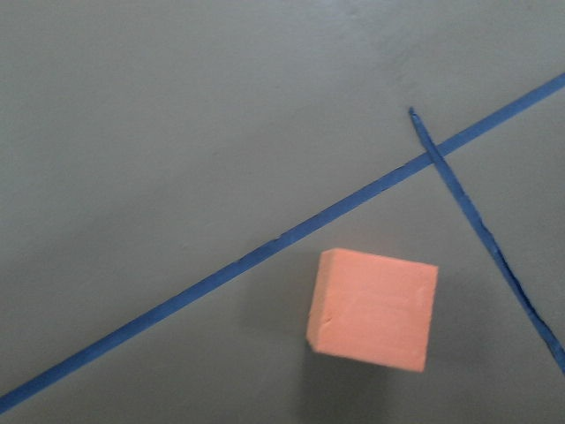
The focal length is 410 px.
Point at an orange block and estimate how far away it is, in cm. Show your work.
Position in the image: (373, 300)
Edges: (363, 361), (382, 256)
Span in pixels = sqrt((382 - 363)**2 + (361 - 256)**2) = 107 px
Real span ~ 5.9 cm
Distance from the camera = focal length * real span / span in pixels = 410 * 5.9 / 107 = 22.6 cm
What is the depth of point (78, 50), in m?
0.312
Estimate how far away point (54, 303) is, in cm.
28.6
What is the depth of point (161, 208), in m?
0.298
